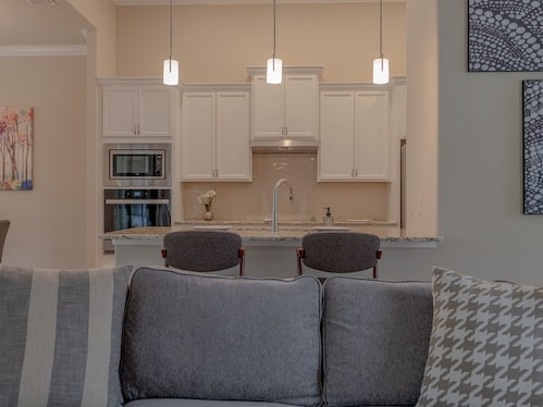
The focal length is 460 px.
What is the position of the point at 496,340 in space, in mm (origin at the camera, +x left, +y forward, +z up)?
(-633, 1302, -384)

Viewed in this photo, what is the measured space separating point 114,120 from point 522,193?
12.5ft

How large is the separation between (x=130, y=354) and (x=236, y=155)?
12.0 ft

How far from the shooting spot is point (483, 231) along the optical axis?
2830mm

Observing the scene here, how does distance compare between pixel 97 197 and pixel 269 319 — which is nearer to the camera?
pixel 269 319

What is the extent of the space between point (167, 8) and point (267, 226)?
285 cm

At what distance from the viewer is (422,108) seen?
10.5ft

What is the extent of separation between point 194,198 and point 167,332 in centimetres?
391

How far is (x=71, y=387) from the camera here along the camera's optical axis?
1304 millimetres

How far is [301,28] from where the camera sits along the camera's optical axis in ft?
17.4

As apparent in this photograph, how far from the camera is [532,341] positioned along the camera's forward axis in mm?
1280

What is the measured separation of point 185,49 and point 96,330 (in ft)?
15.0

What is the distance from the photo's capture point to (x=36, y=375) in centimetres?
130

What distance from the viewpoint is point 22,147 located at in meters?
5.34

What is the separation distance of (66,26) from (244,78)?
195 centimetres

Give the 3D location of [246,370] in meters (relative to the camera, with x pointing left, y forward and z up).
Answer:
(0.08, 1.42, -0.52)

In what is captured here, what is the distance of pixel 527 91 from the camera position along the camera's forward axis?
108 inches

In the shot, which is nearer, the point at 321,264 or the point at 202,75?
the point at 321,264

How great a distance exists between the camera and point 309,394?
144 centimetres

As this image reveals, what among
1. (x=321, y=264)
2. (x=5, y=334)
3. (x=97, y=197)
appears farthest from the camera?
(x=97, y=197)

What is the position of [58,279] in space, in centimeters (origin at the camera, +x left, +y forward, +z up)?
(66, 141, -23)

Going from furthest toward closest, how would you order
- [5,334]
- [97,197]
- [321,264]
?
[97,197] > [321,264] > [5,334]

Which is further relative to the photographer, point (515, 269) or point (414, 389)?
point (515, 269)
